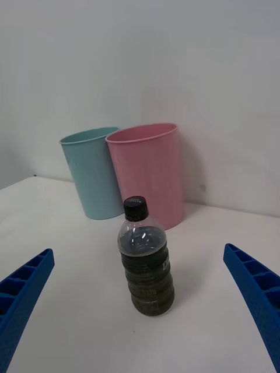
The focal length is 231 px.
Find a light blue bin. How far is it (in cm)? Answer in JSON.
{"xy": [94, 172], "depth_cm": 56.3}
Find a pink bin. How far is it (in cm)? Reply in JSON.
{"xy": [150, 172], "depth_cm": 46.8}
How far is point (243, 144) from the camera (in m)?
0.486
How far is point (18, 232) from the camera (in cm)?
64.3
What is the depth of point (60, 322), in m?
0.360
